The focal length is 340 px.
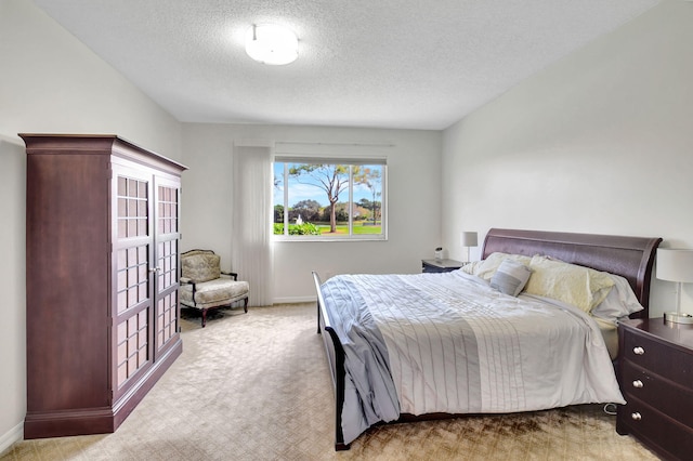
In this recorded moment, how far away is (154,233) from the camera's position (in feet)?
9.27

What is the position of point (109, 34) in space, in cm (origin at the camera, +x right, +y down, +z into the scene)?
(-181, -151, 262)

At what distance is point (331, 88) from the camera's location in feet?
12.1

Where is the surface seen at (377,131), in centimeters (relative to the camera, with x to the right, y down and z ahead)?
(49, -157, 541)

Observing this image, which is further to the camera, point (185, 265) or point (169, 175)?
point (185, 265)

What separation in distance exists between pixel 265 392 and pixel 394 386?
3.85 feet

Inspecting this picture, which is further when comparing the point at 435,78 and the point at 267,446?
the point at 435,78

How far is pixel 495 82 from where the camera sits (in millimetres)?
3570

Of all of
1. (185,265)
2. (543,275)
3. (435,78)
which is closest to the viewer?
(543,275)

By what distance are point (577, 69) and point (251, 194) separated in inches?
161

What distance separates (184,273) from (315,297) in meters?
1.91

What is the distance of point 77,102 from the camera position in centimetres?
269

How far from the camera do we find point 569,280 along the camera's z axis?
2529mm

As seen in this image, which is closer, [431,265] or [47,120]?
[47,120]

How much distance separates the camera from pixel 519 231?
3600 mm

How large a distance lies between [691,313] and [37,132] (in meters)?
4.33

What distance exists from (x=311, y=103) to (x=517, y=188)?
257 cm

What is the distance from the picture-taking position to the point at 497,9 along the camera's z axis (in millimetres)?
2289

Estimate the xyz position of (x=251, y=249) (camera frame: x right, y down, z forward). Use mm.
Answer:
(-1408, 282, 5078)

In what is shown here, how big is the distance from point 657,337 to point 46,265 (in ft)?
11.7

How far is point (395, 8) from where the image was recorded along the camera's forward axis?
2.28 meters

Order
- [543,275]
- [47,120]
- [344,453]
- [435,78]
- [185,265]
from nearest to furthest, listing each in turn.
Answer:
1. [344,453]
2. [47,120]
3. [543,275]
4. [435,78]
5. [185,265]

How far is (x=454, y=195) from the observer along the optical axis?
17.0 ft
